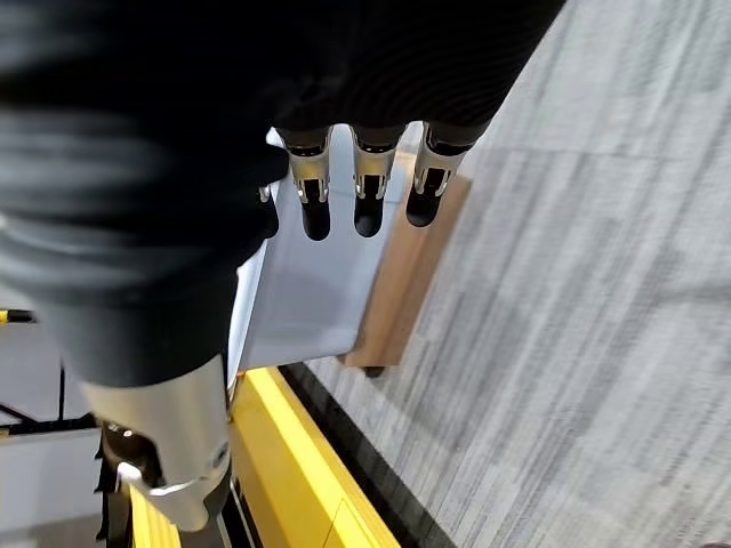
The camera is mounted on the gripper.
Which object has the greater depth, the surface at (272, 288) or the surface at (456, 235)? Between the surface at (272, 288) and the surface at (456, 235), the greater distance from the camera belongs to the surface at (456, 235).
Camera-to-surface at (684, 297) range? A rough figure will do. The distance between the camera and the surface at (684, 297) comes out to 44 centimetres.
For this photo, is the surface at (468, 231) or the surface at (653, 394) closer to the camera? Between the surface at (468, 231) and the surface at (653, 394), the one closer to the camera is the surface at (653, 394).
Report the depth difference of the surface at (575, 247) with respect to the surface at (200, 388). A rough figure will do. The depth offset of the surface at (575, 247) relative to the surface at (200, 388) is 47 centimetres.
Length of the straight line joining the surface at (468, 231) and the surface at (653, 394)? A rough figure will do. The actual distance between the surface at (468, 231) and the surface at (653, 394) is close to 38 centimetres.
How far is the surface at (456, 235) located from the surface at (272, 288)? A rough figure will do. The distance separating the surface at (456, 235) and the surface at (272, 288) is roughly 38 centimetres.
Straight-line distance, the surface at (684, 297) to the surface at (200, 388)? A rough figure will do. The direct distance between the surface at (684, 297) and the surface at (200, 388) works out to 58 centimetres.
